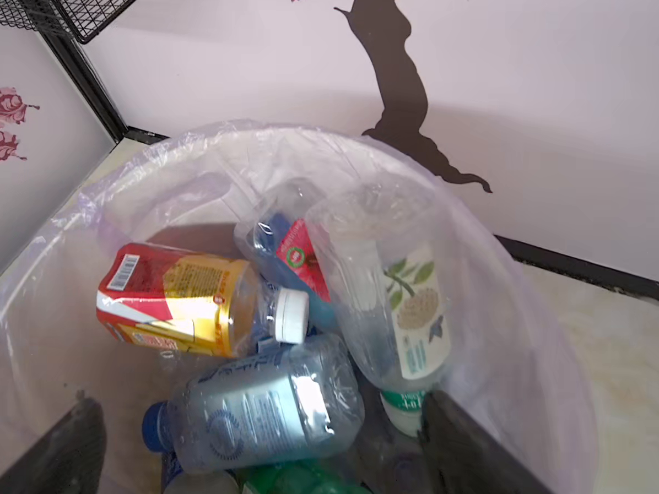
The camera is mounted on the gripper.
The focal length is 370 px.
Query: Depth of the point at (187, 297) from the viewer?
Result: 0.214 meters
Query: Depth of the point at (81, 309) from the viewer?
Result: 0.228 meters
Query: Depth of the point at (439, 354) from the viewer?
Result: 0.215 meters
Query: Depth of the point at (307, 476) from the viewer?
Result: 0.223 meters
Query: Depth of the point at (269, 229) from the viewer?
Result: 0.257 meters
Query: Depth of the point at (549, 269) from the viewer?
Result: 0.512 meters
